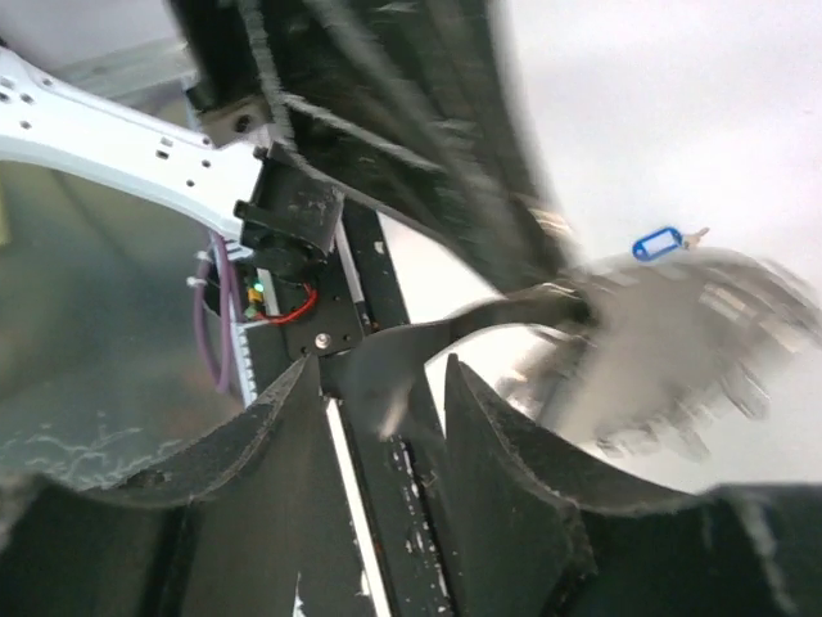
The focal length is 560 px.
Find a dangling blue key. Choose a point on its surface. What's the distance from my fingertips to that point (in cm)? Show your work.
Where the fingertips would meet: at (380, 371), depth ≈ 14.9 cm
Dangling blue key: at (655, 244), depth ≈ 52.4 cm
Ahead = object depth - fingertip depth = 52.4 - 14.9 = 37.5 cm
Right of the fingertips ≈ 25.8 cm
Down from the fingertips ≈ -7.7 cm
Distance = sqrt(ahead^2 + right^2 + down^2) = sqrt(37.5^2 + 25.8^2 + (-7.7)^2) = 46.2 cm
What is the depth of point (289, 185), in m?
0.410
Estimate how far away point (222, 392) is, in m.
0.504
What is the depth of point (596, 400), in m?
0.123
